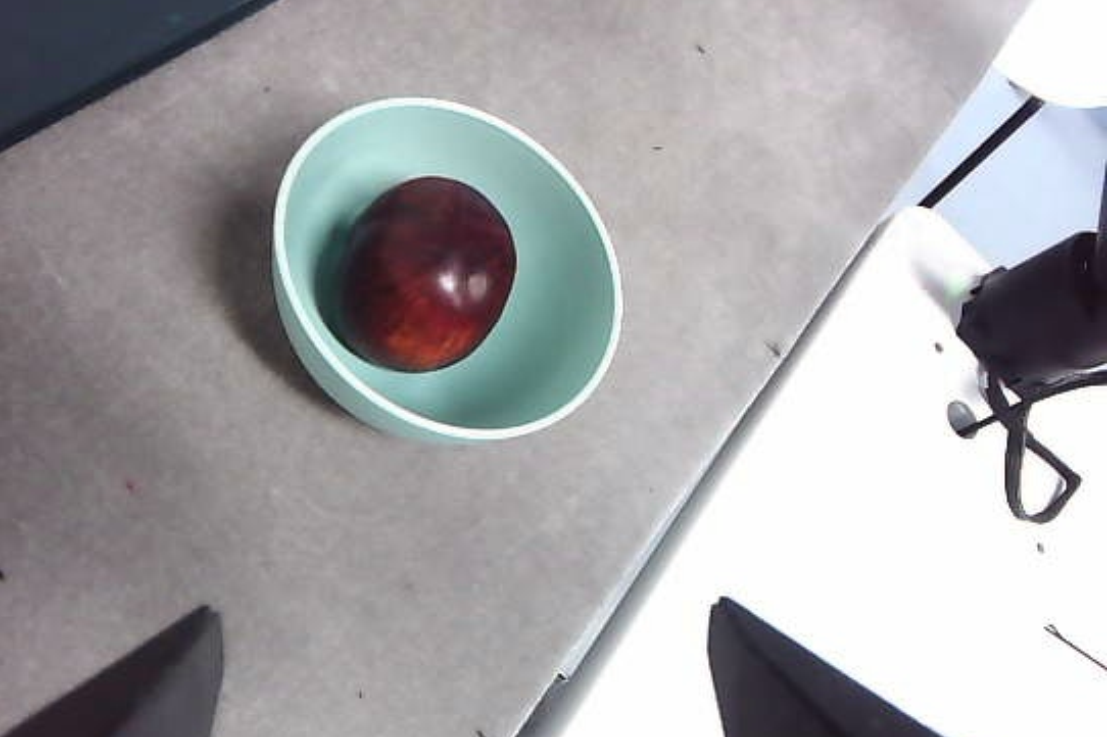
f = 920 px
Comparing the teal bowl at pixel (542, 362) with the dark maroon plum, is it an error to call the teal bowl at pixel (542, 362) the smaller one?
A: yes B: no
Answer: A
Should a claim that the dark maroon plum takes up less space than the teal bowl at pixel (542, 362) be corrected?
A: yes B: no
Answer: B
